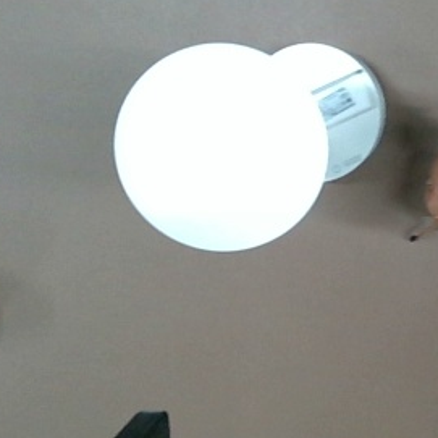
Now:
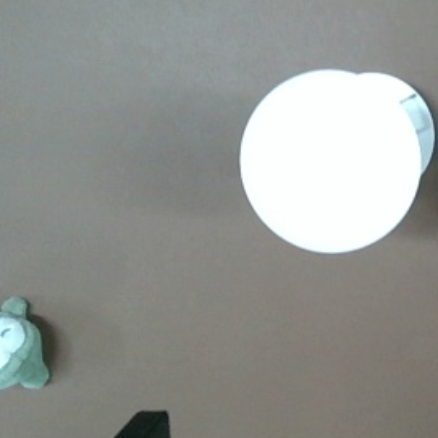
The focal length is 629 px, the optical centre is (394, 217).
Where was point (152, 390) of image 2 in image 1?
[88, 363]
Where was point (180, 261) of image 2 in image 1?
[111, 232]
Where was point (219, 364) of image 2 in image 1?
[150, 343]
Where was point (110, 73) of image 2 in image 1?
[38, 26]
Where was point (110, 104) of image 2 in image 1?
[38, 60]
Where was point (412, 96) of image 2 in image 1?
[358, 71]
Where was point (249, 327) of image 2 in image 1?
[182, 307]
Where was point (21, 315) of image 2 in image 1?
out of view
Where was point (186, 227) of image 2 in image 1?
[118, 197]
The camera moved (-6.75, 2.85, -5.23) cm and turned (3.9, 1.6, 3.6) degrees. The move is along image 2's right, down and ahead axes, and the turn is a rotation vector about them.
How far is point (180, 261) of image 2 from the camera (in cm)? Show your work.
Same point in image 1: (111, 232)
Lens distortion: small
Corrected for the turn = (111, 232) rotated by (-3.9, -1.6, -3.6) degrees = (91, 294)
Parallax in x = 91 - 180 = -89 px
Pixels from centre = 91 - 394 = -303 px
Depth = (focal length * move right - pixels from centre * move ahead) / parallax = (629 * (-6.75) - (-303) * (-5.23)) / (-89) = (-4245.75 - 1584.69) / (-89) = -5830.44 / (-89) = 65.5 cm
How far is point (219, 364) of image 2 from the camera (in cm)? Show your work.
Same point in image 1: (150, 343)
Lens distortion: small
Corrected for the turn = (150, 343) rotated by (-3.9, -1.6, -3.6) degrees = (135, 406)
Parallax in x = 135 - 219 = -84 px
Pixels from centre = 135 - 394 = -259 px
Depth = (focal length * move right - pixels from centre * move ahead) / parallax = (629 * (-6.75) - (-259) * (-5.23)) / (-84) = (-4245.75 - 1354.57) / (-84) = -5600.32 / (-84) = 66.7 cm
